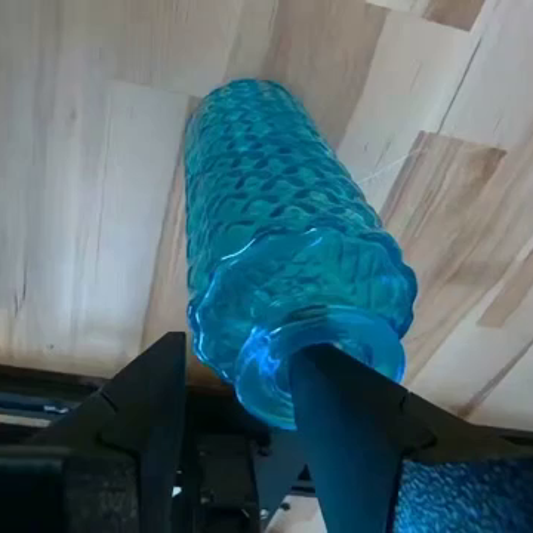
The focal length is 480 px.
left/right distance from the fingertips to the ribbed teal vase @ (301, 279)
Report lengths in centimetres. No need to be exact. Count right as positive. +1
